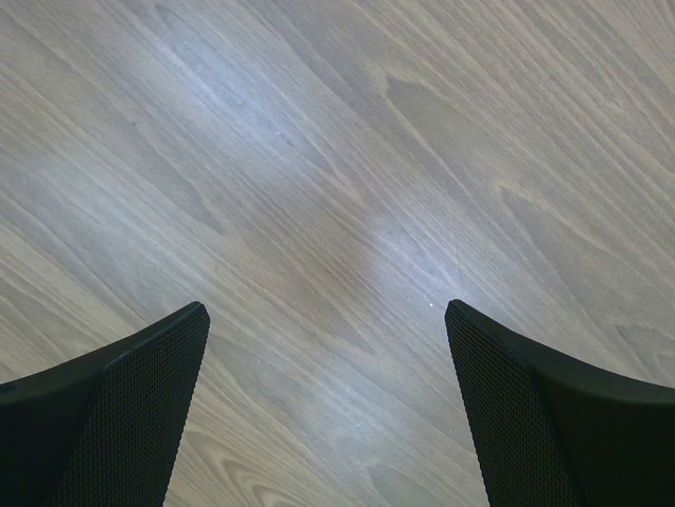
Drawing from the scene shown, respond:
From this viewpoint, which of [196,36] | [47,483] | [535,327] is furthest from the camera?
[535,327]

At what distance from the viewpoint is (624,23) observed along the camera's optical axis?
10.92 inches

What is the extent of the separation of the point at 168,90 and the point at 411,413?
28.3 centimetres

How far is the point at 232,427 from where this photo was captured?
304 millimetres

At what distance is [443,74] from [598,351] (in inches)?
9.04

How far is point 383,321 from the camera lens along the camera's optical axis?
0.979ft

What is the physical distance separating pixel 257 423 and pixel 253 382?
31 mm

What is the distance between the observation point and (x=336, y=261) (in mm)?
292

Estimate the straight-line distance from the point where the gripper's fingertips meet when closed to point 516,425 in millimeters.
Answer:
75

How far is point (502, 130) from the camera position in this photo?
284mm

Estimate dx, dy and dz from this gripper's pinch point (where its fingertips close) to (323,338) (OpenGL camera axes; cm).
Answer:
(-0.6, -3.9, -14.9)

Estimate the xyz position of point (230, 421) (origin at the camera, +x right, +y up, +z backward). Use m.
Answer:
(-0.080, -0.121, -0.304)

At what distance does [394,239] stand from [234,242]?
11.1 centimetres

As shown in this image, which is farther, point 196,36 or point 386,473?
point 386,473

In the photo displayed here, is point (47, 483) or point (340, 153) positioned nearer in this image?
point (47, 483)

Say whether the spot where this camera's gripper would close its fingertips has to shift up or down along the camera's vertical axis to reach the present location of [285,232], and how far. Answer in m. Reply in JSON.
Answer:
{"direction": "up", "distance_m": 0.035}

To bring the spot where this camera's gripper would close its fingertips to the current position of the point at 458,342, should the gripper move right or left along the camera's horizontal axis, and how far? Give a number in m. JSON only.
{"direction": "right", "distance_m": 0.045}

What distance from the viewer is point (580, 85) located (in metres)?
0.281

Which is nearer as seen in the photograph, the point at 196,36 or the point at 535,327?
the point at 196,36

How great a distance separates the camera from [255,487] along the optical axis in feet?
1.021

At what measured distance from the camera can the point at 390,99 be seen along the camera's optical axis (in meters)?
0.279

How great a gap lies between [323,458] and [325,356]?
0.263 feet

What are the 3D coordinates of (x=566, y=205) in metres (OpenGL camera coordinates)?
(0.160, 0.036, -0.292)

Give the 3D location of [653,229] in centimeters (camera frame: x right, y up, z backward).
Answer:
(22.5, 1.9, -29.6)

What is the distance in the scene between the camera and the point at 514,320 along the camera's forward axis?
11.86 inches

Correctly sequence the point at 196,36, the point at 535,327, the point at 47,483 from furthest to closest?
1. the point at 535,327
2. the point at 196,36
3. the point at 47,483

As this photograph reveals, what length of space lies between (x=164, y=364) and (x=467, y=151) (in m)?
0.241
